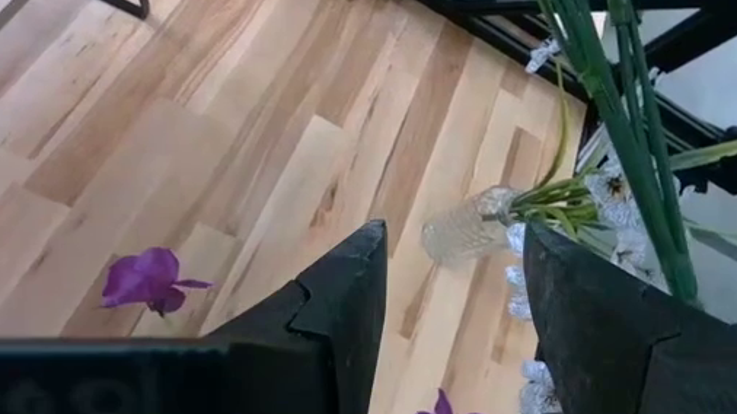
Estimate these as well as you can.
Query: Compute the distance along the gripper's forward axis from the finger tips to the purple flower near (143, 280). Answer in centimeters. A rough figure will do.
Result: 5
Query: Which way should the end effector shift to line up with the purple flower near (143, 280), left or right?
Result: left
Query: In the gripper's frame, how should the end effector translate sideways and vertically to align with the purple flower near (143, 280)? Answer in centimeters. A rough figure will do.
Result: 11 to the left, 4 down
